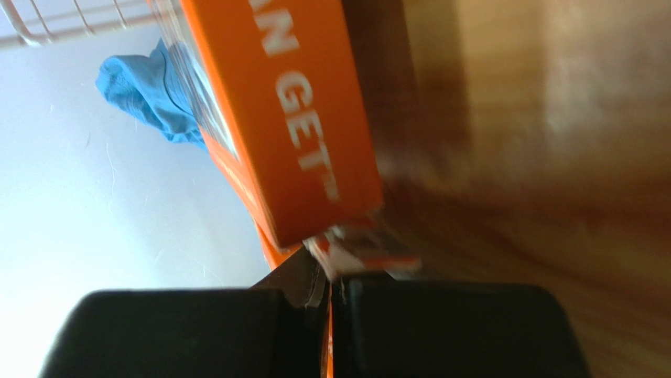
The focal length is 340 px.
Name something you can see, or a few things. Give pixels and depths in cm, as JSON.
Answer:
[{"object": "orange multi-pack", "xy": [292, 134], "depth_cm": 6.6}]

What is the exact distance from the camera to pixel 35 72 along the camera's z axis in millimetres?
500

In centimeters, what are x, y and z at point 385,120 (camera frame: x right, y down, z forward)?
(1.4, -1.7, 8.6)

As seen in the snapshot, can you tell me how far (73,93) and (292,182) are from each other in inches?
24.34

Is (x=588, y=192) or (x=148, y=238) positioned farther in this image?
(x=148, y=238)

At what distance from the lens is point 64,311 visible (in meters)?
0.575

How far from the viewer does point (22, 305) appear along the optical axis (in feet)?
1.802

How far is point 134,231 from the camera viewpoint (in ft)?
1.948

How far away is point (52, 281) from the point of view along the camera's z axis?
559mm

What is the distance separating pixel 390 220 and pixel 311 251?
0.027m

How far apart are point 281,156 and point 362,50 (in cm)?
3.6

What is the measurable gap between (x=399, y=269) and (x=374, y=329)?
6.1cm

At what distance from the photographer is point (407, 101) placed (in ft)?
0.246

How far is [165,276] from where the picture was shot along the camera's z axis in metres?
0.630

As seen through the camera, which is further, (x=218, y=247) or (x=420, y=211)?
(x=218, y=247)

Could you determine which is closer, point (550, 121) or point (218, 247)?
point (550, 121)

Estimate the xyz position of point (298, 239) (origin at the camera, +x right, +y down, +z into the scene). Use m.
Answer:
(-0.007, 0.011, 0.073)

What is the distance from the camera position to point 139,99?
15.91 inches
